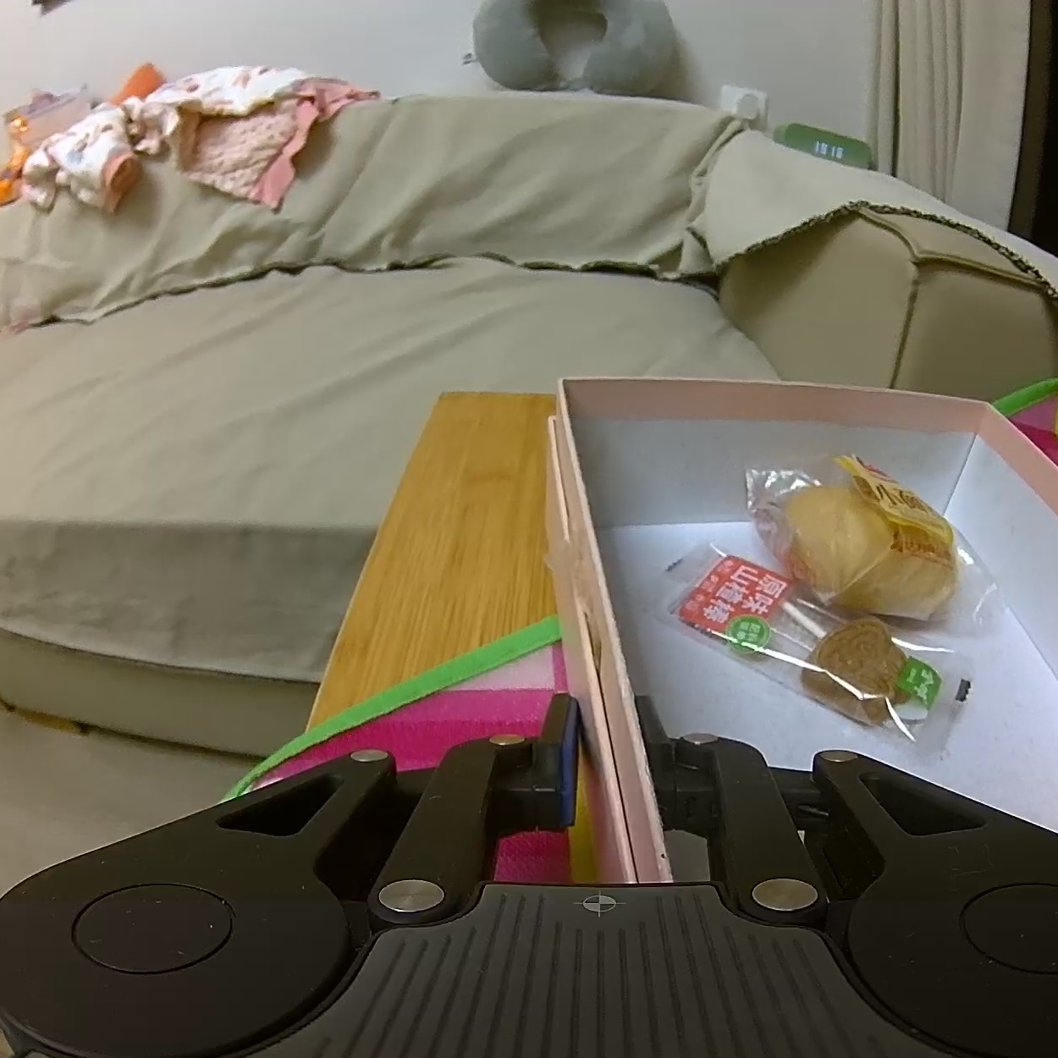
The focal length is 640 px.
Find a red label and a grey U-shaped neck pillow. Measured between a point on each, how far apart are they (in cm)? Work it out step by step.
Red label: pixel (738, 586), depth ≈ 23.7 cm
Grey U-shaped neck pillow: pixel (635, 51), depth ≈ 81.2 cm
Difference across the image ≈ 85.1 cm
Depth difference = 81.2 - 23.7 = 57.5 cm
Total distance = sqrt(difference across the image^2 + depth difference^2) = sqrt(85.1^2 + 57.5^2) = 102.7 cm
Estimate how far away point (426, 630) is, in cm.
21.8
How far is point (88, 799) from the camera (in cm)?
57.8
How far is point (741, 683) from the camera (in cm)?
20.7
